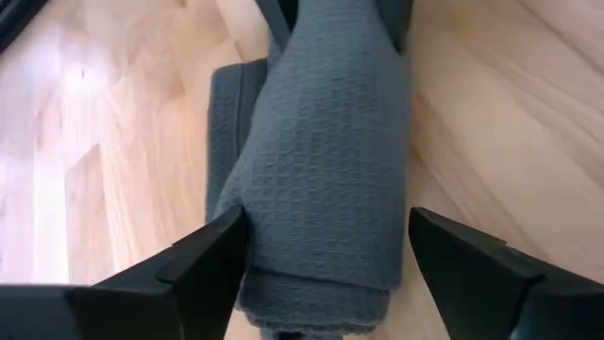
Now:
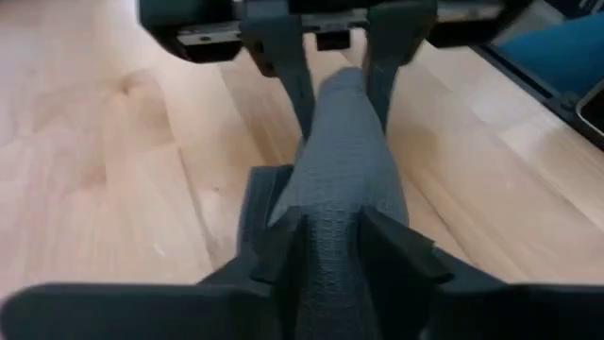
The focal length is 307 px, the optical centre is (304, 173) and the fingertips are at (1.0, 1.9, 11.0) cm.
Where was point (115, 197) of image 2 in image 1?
[193, 101]
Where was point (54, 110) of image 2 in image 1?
[138, 40]
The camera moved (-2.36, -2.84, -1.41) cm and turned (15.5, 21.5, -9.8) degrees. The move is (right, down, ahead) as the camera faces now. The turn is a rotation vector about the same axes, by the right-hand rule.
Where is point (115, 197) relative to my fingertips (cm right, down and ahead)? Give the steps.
Same point in image 1: (193, 101)
Lens distortion: small
Without the rotation = (193, 101) rotated by (-15.5, -21.5, 9.8) degrees = (53, 147)
Parallax in x = 53 - 115 = -62 px
Pixels from centre = 53 - 304 = -251 px
Depth = (focal length · move right - pixels from centre · move ahead) / parallax = (307 · (-2.36) - (-251) · (-1.41)) / (-62) = (-724.52 - 353.91) / (-62) = -1078.43 / (-62) = 17.4 cm
Right of the camera = (x - centre x) · depth / focal length = (115 - 304) · 17.4 / 307 = -10.7 cm
Down from the camera = (y - centre y) · depth / focal length = (197 - 173) · 17.4 / 307 = 1.4 cm
From the fingertips = (right, down, depth) - fingertips = (-10.7, 1.4, 17.4) - (1.0, 1.9, 11.0) = (-11.7, -0.5, 6.4) cm
Would the fingertips close on that exact spot? no
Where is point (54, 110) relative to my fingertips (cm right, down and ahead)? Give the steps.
Same point in image 1: (138, 40)
Lens distortion: small
Without the rotation = (138, 40) rotated by (-15.5, -21.5, 9.8) degrees = (1, 64)
Parallax in x = 1 - 54 = -53 px
Pixels from centre = 1 - 304 = -303 px
Depth = (focal length · move right - pixels from centre · move ahead) / parallax = (307 · (-2.36) - (-303) · (-1.41)) / (-53) = (-724.52 - 427.23) / (-53) = -1151.75 / (-53) = 21.7 cm
Right of the camera ≈ -18.0 cm
Down from the camera ≈ -4.6 cm
From the fingertips = (right, down, depth) - fingertips = (-18.0, -4.6, 21.7) - (1.0, 1.9, 11.0) = (-19.0, -6.5, 10.7) cm
Would the fingertips close on that exact spot? no
